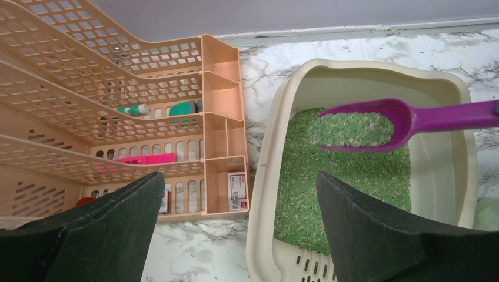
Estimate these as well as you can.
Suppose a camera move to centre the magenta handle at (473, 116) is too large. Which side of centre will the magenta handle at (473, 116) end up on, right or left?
left
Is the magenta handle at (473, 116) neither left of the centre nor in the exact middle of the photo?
yes
